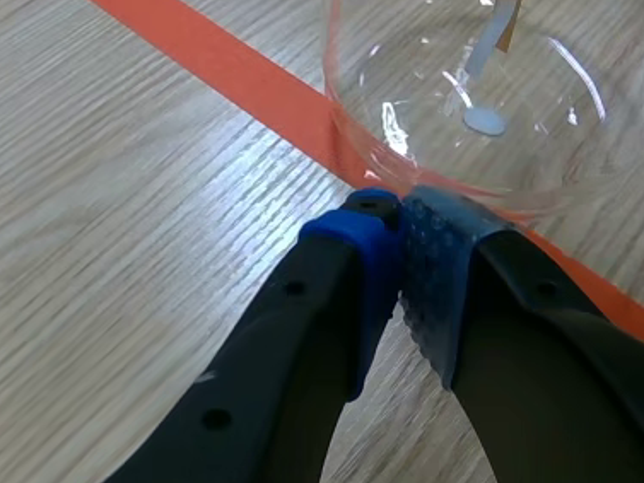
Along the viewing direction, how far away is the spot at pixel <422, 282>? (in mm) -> 140
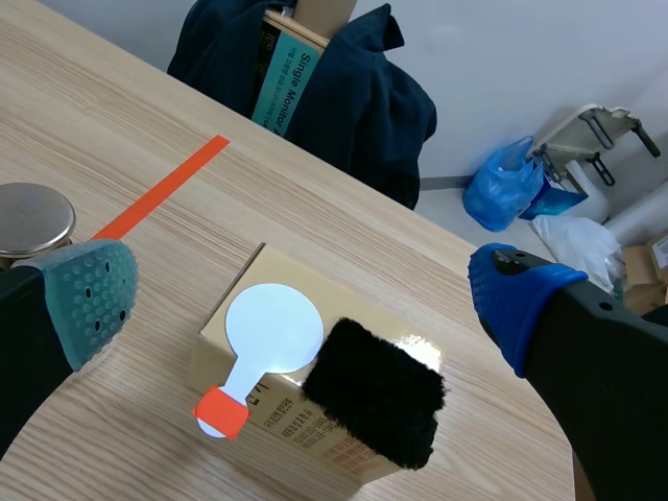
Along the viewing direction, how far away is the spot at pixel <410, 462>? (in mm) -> 267
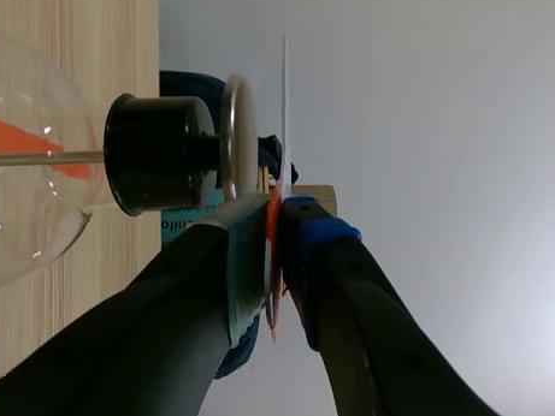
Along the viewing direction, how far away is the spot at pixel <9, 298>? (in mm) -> 286
